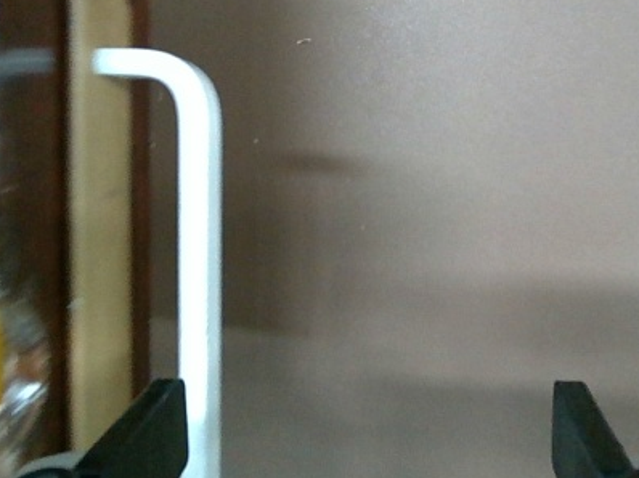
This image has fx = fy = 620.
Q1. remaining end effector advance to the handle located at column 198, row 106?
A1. 13 millimetres

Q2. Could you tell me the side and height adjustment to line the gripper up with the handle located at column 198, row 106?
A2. left by 48 millimetres, up by 76 millimetres

